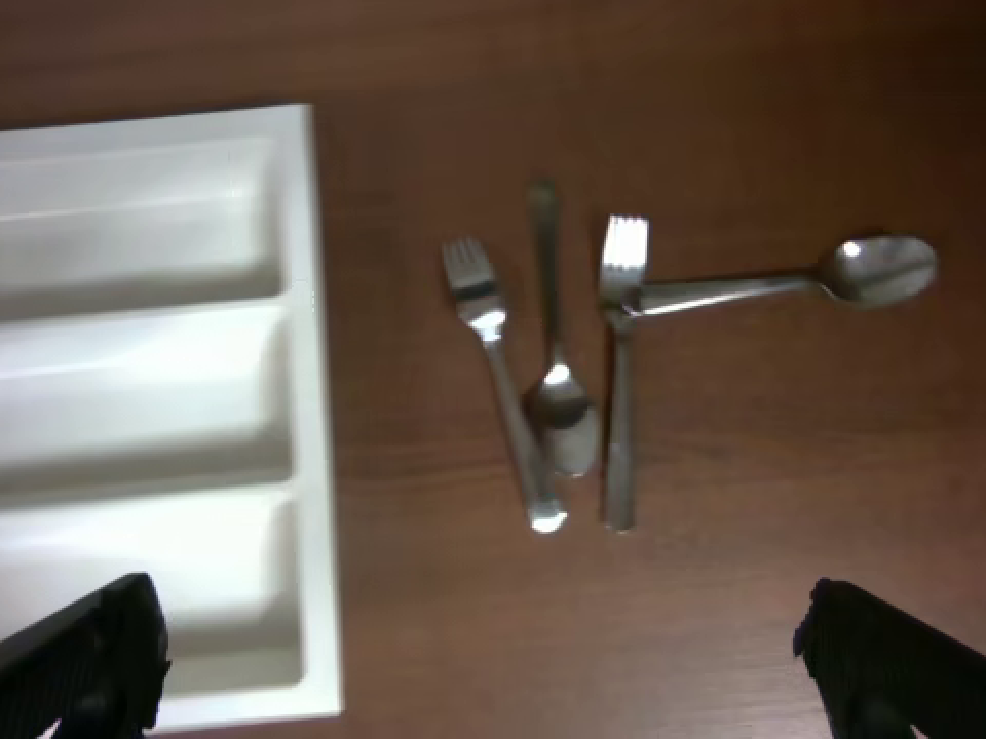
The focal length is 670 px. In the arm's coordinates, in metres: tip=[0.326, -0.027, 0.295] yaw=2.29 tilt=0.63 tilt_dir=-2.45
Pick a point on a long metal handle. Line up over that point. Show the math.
Long metal handle: pixel (545, 512)
Going straight down, the gripper lands at: (474, 531)
Offset right in the picture ≈ 0.042 m
Offset up in the picture ≈ 0.012 m
Picture right, in the arm's axes = (cos(yaw), sin(yaw)) = (cos(2.29), sin(2.29)) = (-0.659, 0.752)
Picture up, in the arm's axes = (-sin(yaw), cos(yaw)) = (-0.752, -0.659)
Move = offset right × picture right + offset up × picture up = 0.042 × (-0.659, 0.752) + 0.012 × (-0.752, -0.659) = (-0.037, 0.024) m
New position = tip + move = (0.326, -0.027) + (-0.037, 0.024) = (0.289, -0.003) m
Length of the move = √((-0.037)² + 0.024²) = 0.044 m
Lined up already (within 0.02 m)? 0.044 ≥ 0.02, so no
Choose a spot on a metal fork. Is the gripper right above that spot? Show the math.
Metal fork: pixel (627, 228)
Going straight down, the gripper lands at: (474, 531)
Offset right in the picture ≈ 0.096 m
Offset up in the picture ≈ 0.191 m
Picture right, in the arm's axes = (cos(yaw), sin(yaw)) = (cos(2.29), sin(2.29)) = (-0.659, 0.752)
Picture up, in the arm's axes = (-sin(yaw), cos(yaw)) = (-0.752, -0.659)
Move = offset right × picture right + offset up × picture up = 0.096 × (-0.659, 0.752) + 0.191 × (-0.752, -0.659) = (-0.207, -0.054) m
New position = tip + move = (0.326, -0.027) + (-0.207, -0.054) = (0.119, -0.081) m
Length of the move = √((-0.207)² + (-0.054)²) = 0.214 m
Lined up (within 0.02 m)? 0.214 ≥ 0.02, so no
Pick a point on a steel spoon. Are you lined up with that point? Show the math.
Steel spoon: pixel (874, 269)
Going straight down, the gripper lands at: (474, 531)
Offset right in the picture ≈ 0.253 m
Offset up in the picture ≈ 0.164 m
Picture right, in the arm's axes = (cos(yaw), sin(yaw)) = (cos(2.29), sin(2.29)) = (-0.659, 0.752)
Picture up, in the arm's axes = (-sin(yaw), cos(yaw)) = (-0.752, -0.659)
Move = offset right × picture right + offset up × picture up = 0.253 × (-0.659, 0.752) + 0.164 × (-0.752, -0.659) = (-0.290, 0.082) m
New position = tip + move = (0.326, -0.027) + (-0.290, 0.082) = (0.036, 0.055) m
Length of the move = √((-0.290)² + 0.082²) = 0.301 m
Lined up (within 0.02 m)? 0.301 ≥ 0.02, so no
